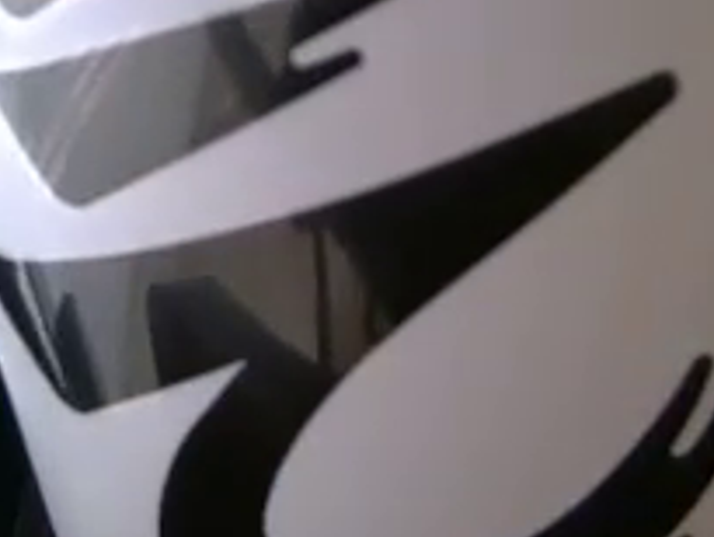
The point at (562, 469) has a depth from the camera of 6.3 cm.
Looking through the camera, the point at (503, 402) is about 6.0 cm away.
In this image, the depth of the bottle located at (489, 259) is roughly 5.7 cm.
